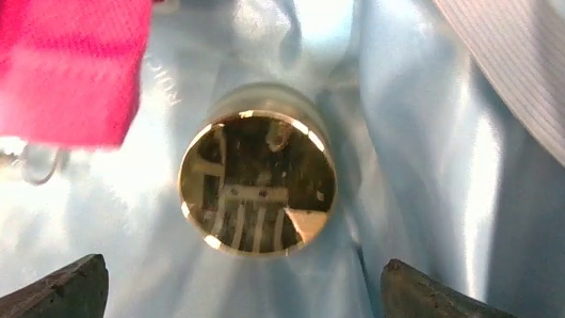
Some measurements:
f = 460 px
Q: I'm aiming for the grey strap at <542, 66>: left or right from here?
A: right
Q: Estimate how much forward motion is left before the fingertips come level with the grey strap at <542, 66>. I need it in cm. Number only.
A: 1.2
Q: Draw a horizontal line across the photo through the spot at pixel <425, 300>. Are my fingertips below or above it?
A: above
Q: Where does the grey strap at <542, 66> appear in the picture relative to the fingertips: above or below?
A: above
